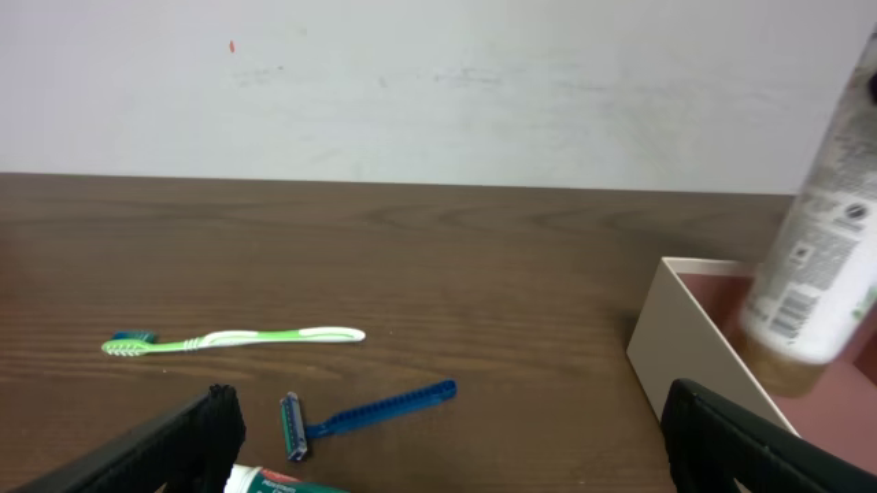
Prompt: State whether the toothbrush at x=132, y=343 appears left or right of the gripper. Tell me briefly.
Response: My answer: left.

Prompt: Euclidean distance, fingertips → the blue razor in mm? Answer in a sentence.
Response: I'd put it at 218 mm.

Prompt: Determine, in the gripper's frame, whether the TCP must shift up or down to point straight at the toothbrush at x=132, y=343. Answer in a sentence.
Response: It's down in the gripper's frame.

